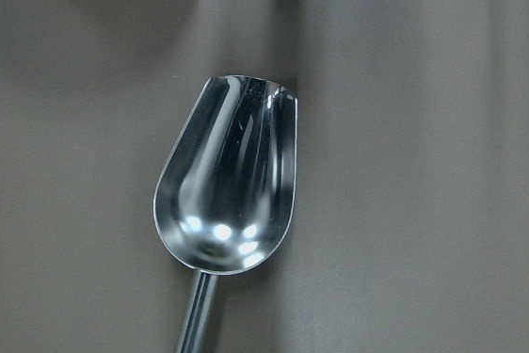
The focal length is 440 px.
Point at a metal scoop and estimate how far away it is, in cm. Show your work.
Pixel: (232, 191)
Opposite edges: (154, 220), (289, 225)
Apparent size = √((289 − 154)² + (225 − 220)²) = 135 px
Physical size ≈ 9.3 cm
Distance from the camera = focal length × physical size / apparent size = 440 × 9.3 / 135 = 30.3 cm
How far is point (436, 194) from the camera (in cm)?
32.6
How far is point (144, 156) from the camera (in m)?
0.345
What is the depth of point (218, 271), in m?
0.289
